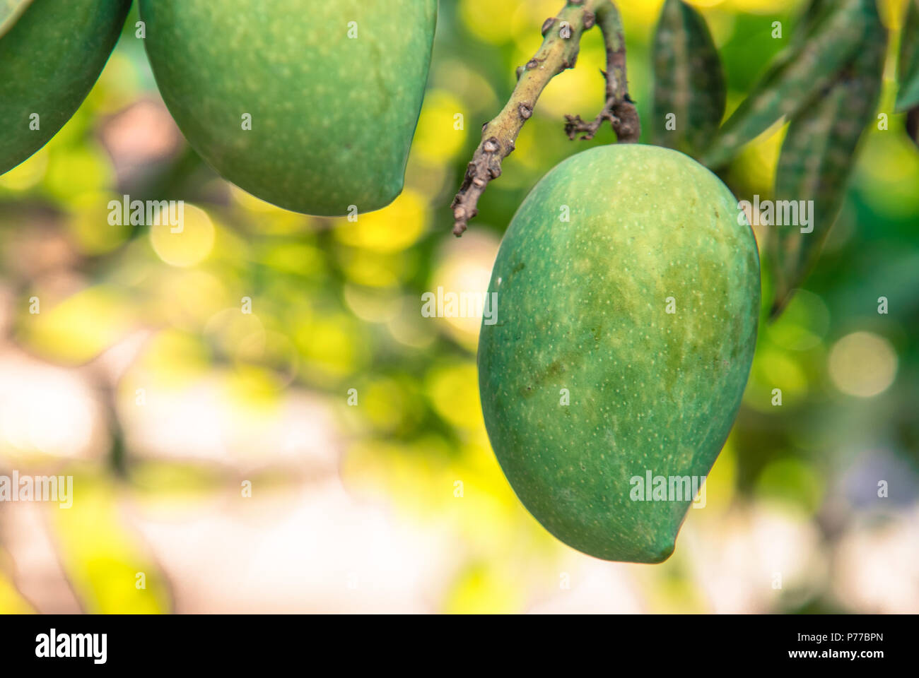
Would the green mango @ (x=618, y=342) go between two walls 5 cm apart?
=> No
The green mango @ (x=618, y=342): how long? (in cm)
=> Approx. 10.8 cm
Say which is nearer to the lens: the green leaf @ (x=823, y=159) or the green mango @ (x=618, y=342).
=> The green mango
